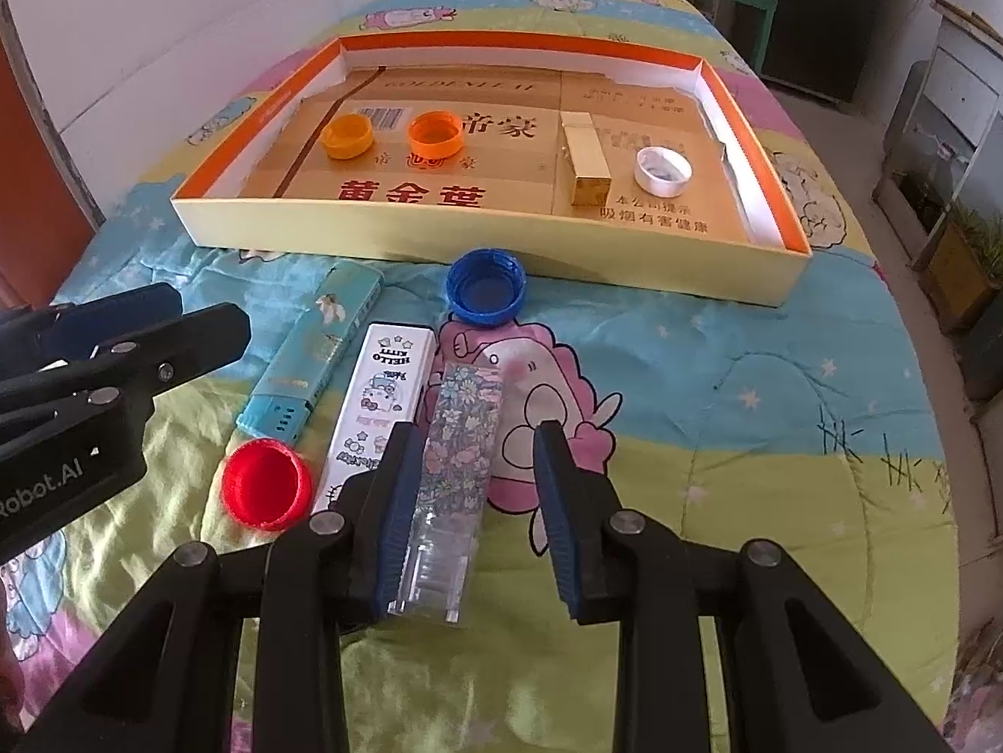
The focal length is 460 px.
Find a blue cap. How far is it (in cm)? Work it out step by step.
Pixel: (487, 281)
Endpoints: (445, 287), (525, 287)
Apparent size = 525 - 445 = 80 px
True size ~ 3.1 cm
Distance from the camera = focal length * true size / apparent size = 460 * 3.1 / 80 = 17.8 cm
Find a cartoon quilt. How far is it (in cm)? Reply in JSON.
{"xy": [737, 422], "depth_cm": 14.7}
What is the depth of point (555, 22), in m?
0.43
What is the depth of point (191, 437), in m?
0.15
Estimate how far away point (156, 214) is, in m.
0.23
